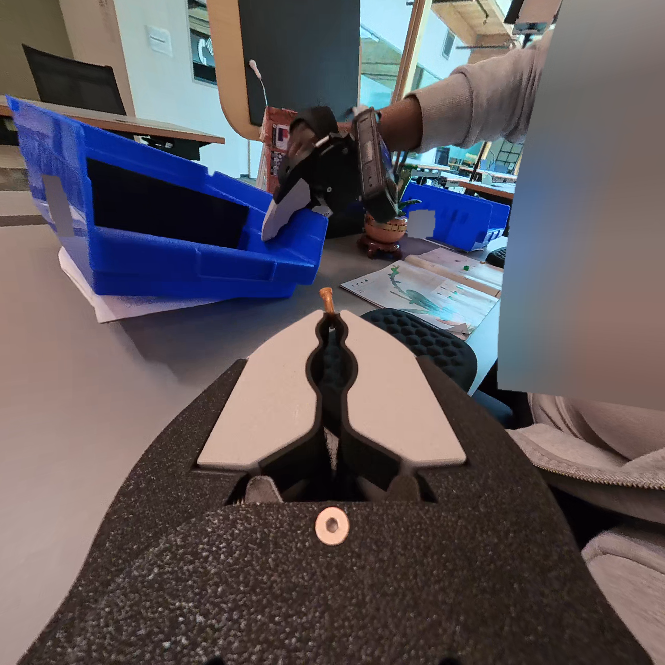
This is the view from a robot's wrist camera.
depth check: pixel [501, 628] vs pixel [83, 27], which is farther
a. pixel [501, 628]
b. pixel [83, 27]
Answer: b.
From this vantage point, how far off is pixel [47, 154]?
a. 1.8 in
b. 17.7 in
c. 8.2 in
d. 3.8 in
Answer: c.
I'd like the distance from the camera to pixel [173, 449].
a. 0.9 in
b. 1.5 in
c. 2.7 in
d. 0.5 in
Answer: c.
